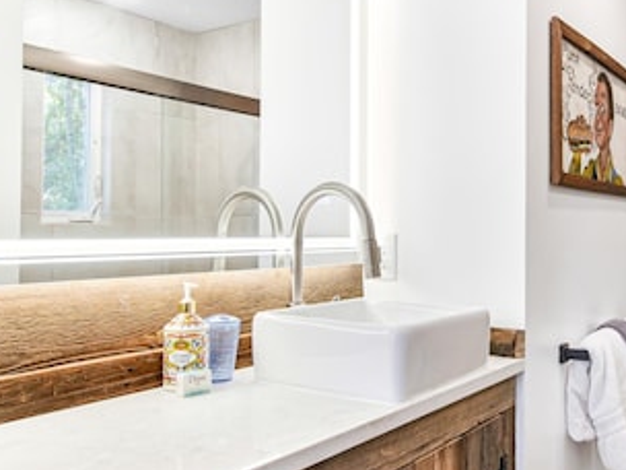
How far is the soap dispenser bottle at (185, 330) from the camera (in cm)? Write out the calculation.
Edge pixels: (190, 282), (170, 390)
Real span ≈ 20.2 cm
Span in pixels = √((190 − 170)² + (390 − 282)²) = 110 px
Focal length ≈ 660 px
Depth = focal length × real span ÷ span in pixels = 660 × 20.2 ÷ 110 = 121.2 cm
